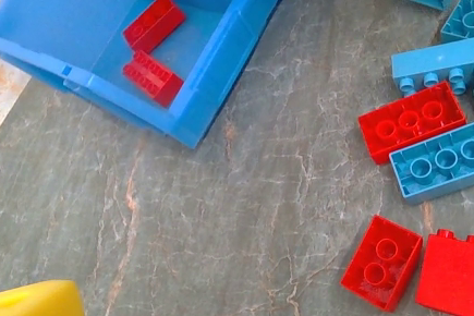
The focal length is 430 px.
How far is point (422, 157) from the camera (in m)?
0.277
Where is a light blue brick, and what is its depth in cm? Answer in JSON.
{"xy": [465, 157], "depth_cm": 25.6}
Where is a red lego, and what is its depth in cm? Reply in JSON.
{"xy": [378, 272], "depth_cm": 25.8}
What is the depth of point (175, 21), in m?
0.448
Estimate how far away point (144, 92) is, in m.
0.425
